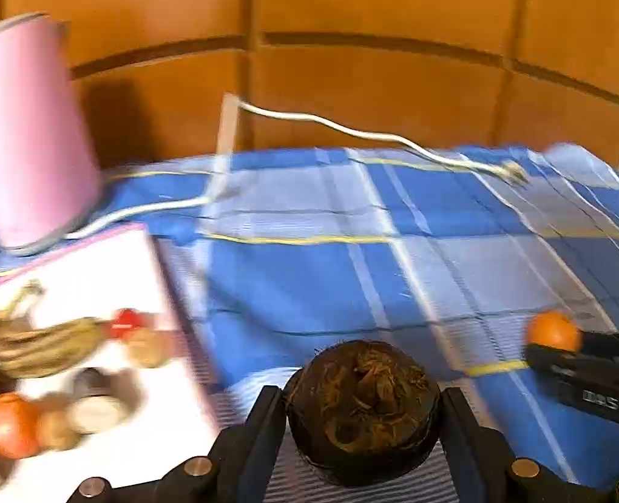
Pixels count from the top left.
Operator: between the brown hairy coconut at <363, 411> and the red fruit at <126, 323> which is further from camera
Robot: the red fruit
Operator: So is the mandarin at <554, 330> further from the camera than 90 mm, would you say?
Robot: yes
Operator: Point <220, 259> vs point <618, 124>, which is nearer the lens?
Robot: point <220, 259>
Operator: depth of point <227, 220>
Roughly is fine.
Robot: 348 mm
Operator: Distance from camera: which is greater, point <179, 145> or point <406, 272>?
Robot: point <179, 145>
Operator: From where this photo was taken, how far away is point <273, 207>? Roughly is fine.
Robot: 370 mm
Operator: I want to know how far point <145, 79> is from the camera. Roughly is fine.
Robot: 426 mm
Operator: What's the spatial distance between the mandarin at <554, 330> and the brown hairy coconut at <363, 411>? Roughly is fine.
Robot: 198 mm
